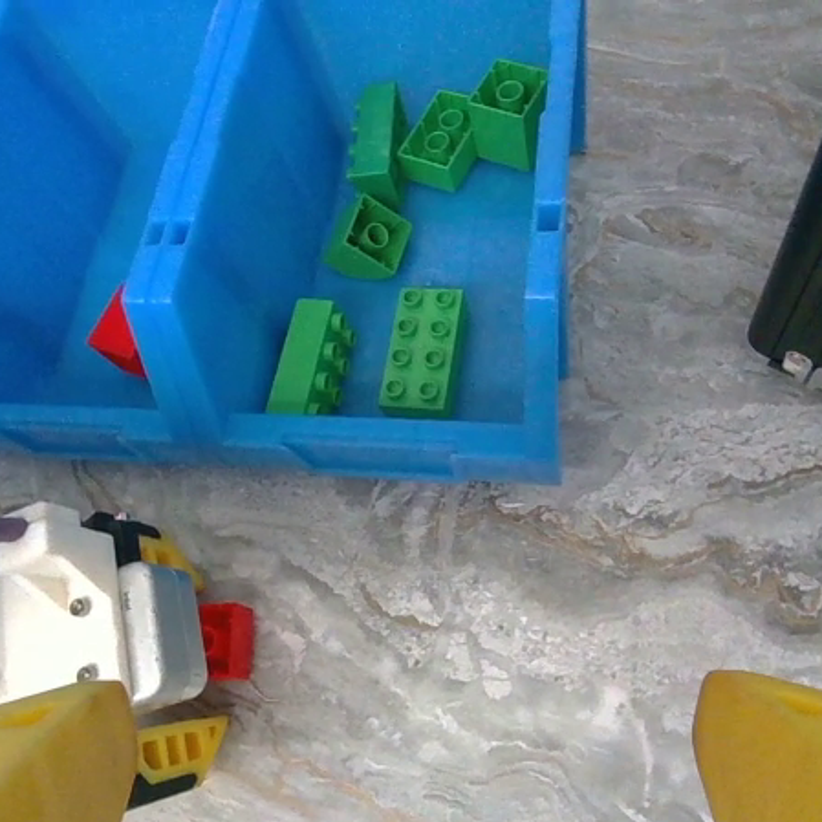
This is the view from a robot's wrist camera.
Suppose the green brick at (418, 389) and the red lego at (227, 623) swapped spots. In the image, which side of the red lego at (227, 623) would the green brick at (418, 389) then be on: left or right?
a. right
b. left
b
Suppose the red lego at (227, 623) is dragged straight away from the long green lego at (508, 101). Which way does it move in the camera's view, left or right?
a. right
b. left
b
